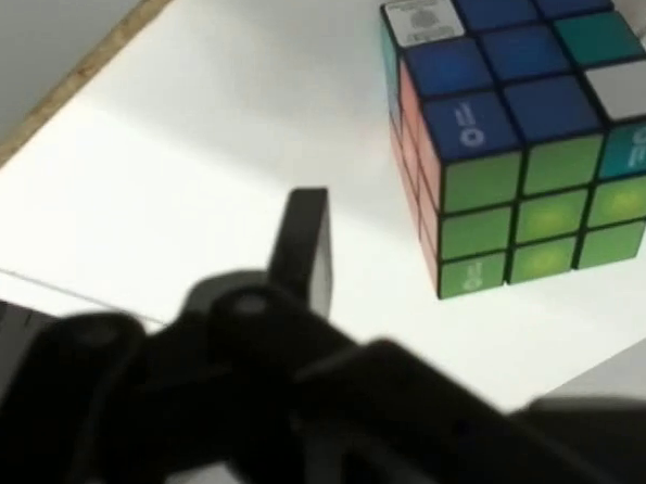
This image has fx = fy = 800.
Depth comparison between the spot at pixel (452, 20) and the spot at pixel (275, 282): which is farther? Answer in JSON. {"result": "spot at pixel (452, 20)"}
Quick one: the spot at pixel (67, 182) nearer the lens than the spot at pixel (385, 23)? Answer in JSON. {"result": false}
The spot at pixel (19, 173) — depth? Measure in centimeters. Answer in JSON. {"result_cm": 24.2}
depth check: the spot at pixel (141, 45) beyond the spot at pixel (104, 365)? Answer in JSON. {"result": true}
